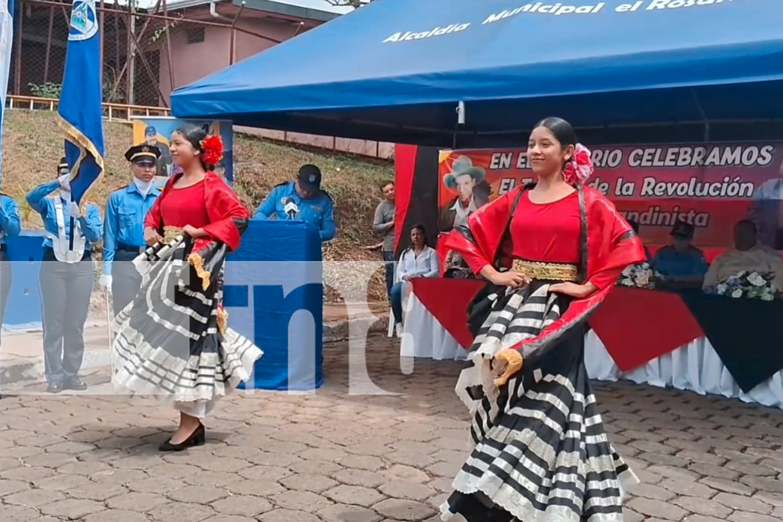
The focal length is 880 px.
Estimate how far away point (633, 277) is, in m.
7.539
